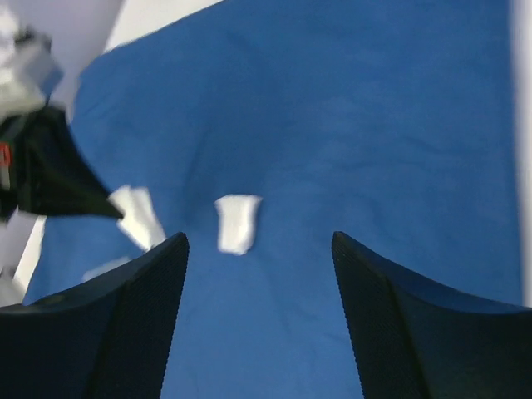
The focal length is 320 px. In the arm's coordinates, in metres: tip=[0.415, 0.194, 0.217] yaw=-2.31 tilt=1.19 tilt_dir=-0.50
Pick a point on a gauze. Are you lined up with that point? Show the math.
Gauze: pixel (238, 223)
Going straight down, the gripper lands at: (364, 264)
Offset right in the picture ≈ -0.139 m
Offset up in the picture ≈ 0.052 m
Picture right, in the arm's axes = (cos(yaw), sin(yaw)) = (cos(-2.31), sin(-2.31)) = (-0.674, -0.739)
Picture up, in the arm's axes = (-sin(yaw), cos(yaw)) = (0.739, -0.674)
Move = offset right × picture right + offset up × picture up = -0.139 × (-0.674, -0.739) + 0.052 × (0.739, -0.674) = (0.132, 0.068) m
Goal = tip + move = (0.415, 0.194) + (0.132, 0.068) = (0.547, 0.262) m
Distance to move = √(0.132² + 0.068²) = 0.148 m
Lined up (within 0.02 m)? 0.148 ≥ 0.02, so no
